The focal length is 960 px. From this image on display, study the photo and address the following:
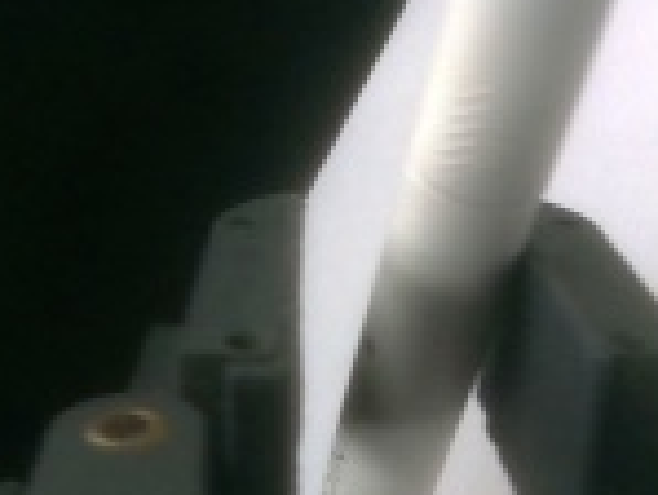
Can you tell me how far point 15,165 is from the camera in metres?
1.18

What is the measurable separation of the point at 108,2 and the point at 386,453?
1.17 metres

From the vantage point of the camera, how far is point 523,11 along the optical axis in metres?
0.09

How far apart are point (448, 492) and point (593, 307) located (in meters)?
0.22

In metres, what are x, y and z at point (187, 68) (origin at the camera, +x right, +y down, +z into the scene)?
(-0.182, -0.231, 1.228)

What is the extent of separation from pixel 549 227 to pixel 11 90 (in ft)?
3.83

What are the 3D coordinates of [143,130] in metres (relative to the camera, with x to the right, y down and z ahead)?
(-0.237, -0.150, 1.218)

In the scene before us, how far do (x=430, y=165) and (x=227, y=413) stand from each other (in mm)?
41

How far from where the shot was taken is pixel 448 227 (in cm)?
9.8

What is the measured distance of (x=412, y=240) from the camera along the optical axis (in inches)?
4.01

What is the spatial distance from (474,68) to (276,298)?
34mm

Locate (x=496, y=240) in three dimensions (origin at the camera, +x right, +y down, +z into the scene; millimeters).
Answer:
(16, -1, 91)

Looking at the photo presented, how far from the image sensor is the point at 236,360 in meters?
0.07

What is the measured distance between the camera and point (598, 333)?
7.3cm

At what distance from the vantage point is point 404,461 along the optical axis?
0.361 ft

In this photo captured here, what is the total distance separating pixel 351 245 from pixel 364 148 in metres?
0.07

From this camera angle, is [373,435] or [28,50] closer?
[373,435]

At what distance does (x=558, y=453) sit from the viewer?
0.08m

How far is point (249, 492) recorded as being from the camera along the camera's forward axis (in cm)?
7.4
